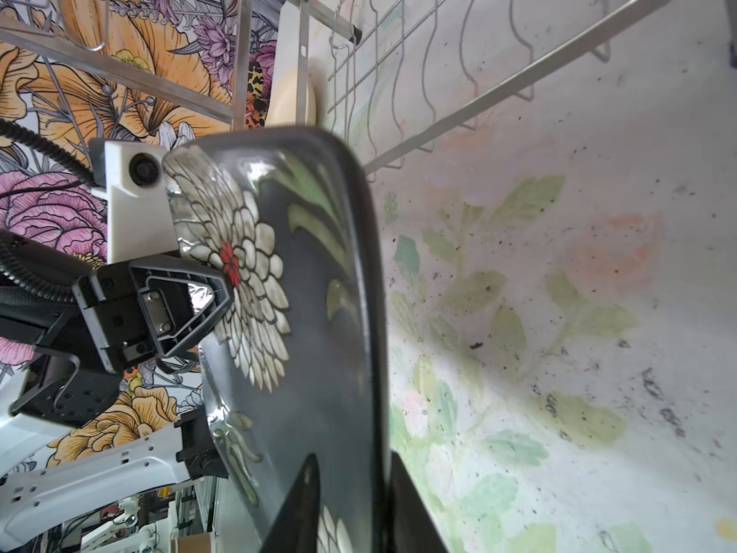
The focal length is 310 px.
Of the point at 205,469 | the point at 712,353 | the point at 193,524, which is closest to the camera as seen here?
the point at 712,353

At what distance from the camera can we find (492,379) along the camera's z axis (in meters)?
0.235

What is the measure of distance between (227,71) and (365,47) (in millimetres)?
427

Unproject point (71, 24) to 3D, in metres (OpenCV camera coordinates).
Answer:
(-0.505, -0.400, 0.516)

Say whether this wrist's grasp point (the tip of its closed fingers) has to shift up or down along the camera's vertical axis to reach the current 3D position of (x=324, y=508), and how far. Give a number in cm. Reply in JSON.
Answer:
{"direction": "down", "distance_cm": 1.8}

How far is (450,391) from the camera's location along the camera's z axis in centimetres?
26.2

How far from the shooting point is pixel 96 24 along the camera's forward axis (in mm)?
535

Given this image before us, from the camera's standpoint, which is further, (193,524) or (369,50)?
(193,524)

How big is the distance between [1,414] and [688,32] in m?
0.529

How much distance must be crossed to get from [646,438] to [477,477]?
0.112 metres

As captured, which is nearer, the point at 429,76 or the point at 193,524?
the point at 429,76

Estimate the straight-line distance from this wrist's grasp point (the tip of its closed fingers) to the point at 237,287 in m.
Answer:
0.101

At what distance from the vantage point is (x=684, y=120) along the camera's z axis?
173 millimetres

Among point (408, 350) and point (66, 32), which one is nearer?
point (408, 350)

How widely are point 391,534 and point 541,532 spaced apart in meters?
0.196

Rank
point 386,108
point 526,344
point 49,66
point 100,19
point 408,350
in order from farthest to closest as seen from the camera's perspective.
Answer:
point 100,19
point 49,66
point 386,108
point 408,350
point 526,344

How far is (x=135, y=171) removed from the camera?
20.0 centimetres

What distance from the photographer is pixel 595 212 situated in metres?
0.198

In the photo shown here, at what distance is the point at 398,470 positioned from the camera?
0.262ft

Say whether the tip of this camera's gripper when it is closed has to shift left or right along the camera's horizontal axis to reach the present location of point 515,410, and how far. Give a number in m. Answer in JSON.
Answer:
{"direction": "right", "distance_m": 0.109}

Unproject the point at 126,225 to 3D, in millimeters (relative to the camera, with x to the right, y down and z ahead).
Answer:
(-167, -33, 204)

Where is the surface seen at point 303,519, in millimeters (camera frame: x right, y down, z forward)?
(-14, 50, 65)

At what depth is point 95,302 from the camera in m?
0.188

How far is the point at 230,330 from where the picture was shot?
0.171 m

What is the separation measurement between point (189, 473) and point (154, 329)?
0.295 metres

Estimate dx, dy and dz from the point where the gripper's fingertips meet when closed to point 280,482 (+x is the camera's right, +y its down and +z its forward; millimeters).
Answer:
(-36, 39, 52)

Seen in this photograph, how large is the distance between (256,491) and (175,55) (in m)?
0.753
